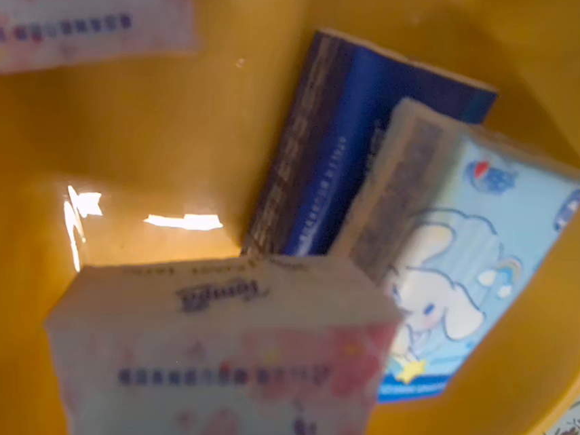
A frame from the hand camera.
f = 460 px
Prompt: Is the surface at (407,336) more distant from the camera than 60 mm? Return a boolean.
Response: true

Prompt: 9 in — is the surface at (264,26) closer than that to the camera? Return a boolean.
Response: true

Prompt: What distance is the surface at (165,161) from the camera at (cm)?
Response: 13.6

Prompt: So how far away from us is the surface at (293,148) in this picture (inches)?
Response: 5.4

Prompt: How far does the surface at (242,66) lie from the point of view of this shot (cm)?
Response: 13.2

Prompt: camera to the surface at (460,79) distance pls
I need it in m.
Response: 0.130

